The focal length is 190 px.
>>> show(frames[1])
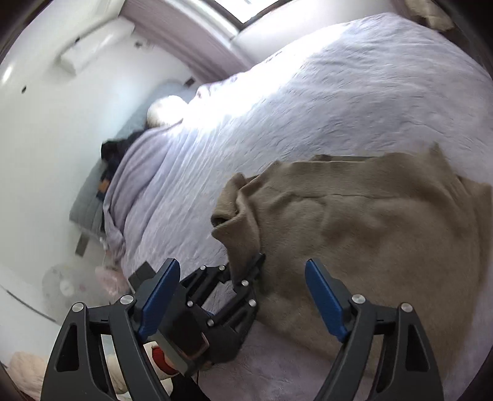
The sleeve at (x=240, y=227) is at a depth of 9 inches.
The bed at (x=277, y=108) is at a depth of 19 inches.
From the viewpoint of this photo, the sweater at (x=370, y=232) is 7 inches away.
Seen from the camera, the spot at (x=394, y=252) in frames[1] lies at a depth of 5 inches.
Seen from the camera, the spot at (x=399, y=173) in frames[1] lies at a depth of 6 inches.
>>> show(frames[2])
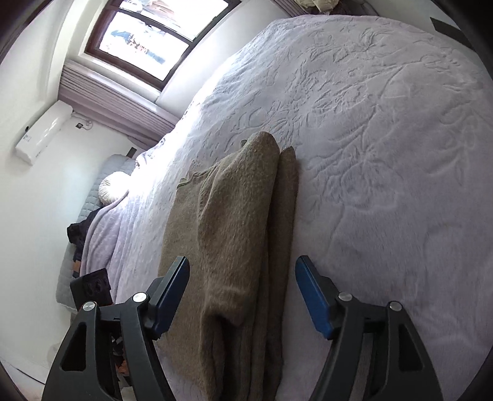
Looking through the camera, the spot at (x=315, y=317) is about 3 inches away.
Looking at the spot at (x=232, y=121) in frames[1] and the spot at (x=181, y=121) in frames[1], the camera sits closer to the spot at (x=232, y=121) in frames[1].
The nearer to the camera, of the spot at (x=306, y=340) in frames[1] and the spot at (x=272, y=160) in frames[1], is the spot at (x=306, y=340) in frames[1].
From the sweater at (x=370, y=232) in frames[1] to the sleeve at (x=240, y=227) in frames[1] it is 6 inches.
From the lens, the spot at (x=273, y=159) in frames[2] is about 6 inches away.
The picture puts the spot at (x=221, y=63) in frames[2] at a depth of 53 inches.
